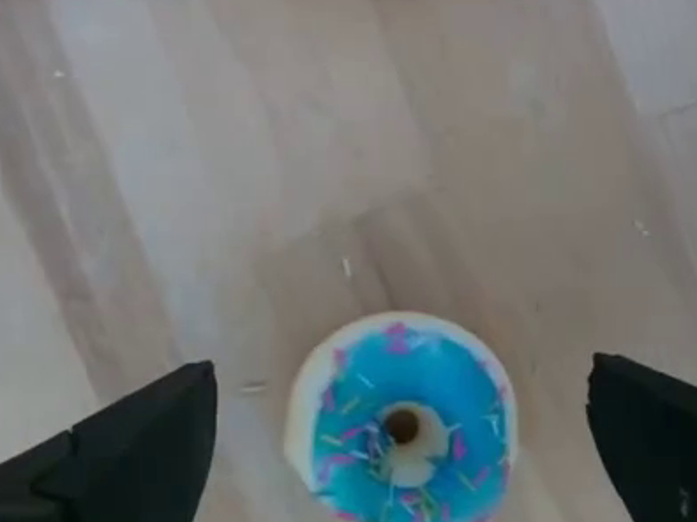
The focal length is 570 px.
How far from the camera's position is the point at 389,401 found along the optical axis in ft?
0.377

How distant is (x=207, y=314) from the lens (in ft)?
0.437

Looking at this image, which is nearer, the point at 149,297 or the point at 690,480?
the point at 690,480

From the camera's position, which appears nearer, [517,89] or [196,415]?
[196,415]

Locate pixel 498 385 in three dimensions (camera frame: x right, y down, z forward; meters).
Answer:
(0.031, 0.026, 0.118)

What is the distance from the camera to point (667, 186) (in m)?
0.131

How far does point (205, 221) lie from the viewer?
0.435ft

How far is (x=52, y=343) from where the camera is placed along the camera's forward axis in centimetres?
13.4

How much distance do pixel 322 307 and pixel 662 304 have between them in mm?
79

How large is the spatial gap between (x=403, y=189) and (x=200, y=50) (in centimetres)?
5.7

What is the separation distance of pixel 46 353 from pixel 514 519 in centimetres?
11.7

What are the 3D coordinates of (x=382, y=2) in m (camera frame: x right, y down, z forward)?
(0.008, -0.059, 0.131)

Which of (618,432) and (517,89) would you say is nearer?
(618,432)

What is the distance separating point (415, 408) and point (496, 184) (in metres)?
0.054

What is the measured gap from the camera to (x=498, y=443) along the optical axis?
11.4 cm

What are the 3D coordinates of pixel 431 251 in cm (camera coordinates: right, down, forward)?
(1.9, -0.2, 13.2)

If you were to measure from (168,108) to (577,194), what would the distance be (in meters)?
0.096

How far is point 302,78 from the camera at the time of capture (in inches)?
5.17

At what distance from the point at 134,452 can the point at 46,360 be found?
7.6 centimetres

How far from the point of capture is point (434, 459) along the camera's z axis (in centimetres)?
11.9

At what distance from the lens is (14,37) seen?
131mm
